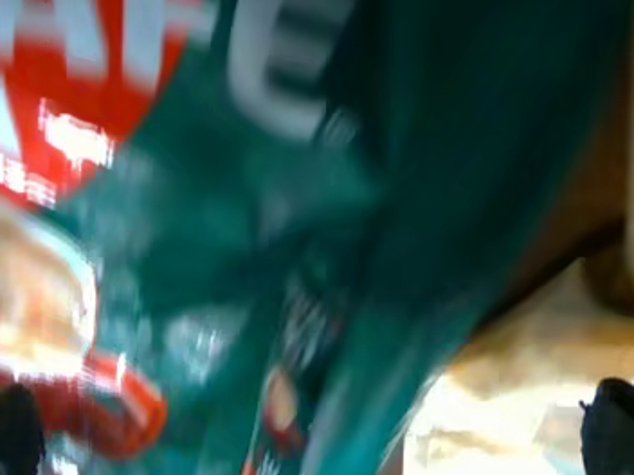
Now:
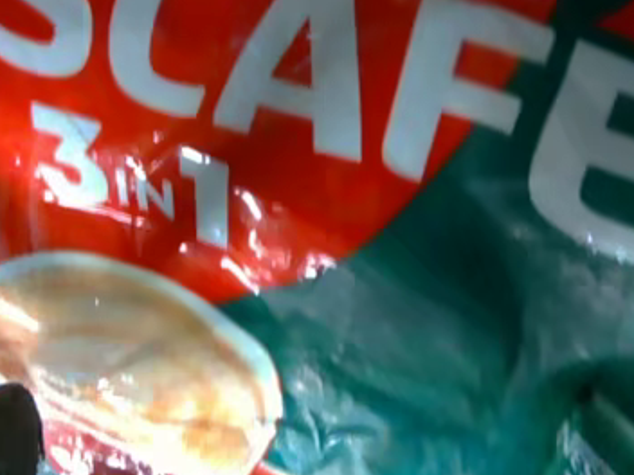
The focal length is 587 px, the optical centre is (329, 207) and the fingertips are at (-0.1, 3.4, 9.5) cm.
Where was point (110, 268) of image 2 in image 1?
out of view
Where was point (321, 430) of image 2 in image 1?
[132, 313]
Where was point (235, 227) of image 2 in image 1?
[22, 139]
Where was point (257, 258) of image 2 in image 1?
[45, 166]
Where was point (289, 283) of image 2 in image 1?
[75, 185]
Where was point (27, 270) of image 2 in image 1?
out of view
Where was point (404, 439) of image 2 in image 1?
[191, 311]
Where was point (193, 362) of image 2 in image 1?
[14, 264]
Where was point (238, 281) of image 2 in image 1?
[35, 188]
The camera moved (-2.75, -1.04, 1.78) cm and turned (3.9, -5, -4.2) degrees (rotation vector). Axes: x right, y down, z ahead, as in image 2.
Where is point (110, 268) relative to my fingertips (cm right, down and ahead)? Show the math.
In image 1: out of view, so can't triangulate
Estimated depth ≈ 8.8 cm
Right of the camera = (x - centre x) * depth / focal length = (110 - 329) * 8.8 / 587 = -3.3 cm
Down from the camera = (y - centre y) * depth / focal length = (268 - 207) * 8.8 / 587 = 0.9 cm
From the fingertips = (right, down, depth) - fingertips = (-3.3, 0.9, 8.8) - (-0.1, 3.4, 9.5) = (-3.2, -2.5, -0.7) cm
Would the fingertips close on that exact spot? no
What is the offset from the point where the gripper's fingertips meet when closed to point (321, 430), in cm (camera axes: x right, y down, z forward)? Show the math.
In image 1: (132, 313)
Lens distortion: small
Without the rotation = (132, 313) rotated by (-3.9, 5, 4.2) degrees = (177, 339)
Parallax in x = 177 - 321 = -144 px
Pixels from centre = 177 - 329 = -152 px
Depth = (focal length * move right - pixels from centre * move ahead) / parallax = (587 * (-2.75) - (-152) * 1.78) / (-144) = (-1614.25 - (-270.56)) / (-144) = -1343.69 / (-144) = 9.3 cm
Right of the camera = (x - centre x) * depth / focal length = (321 - 329) * 9.3 / 587 = -0.1 cm
Down from the camera = (y - centre y) * depth / focal length = (430 - 207) * 9.3 / 587 = 3.5 cm
From the fingertips = (right, down, depth) - fingertips = (-0.1, 3.5, 9.3) - (-0.1, 3.4, 9.5) = (0.0, 0.1, -0.2) cm
Would the fingertips close on that exact spot? yes
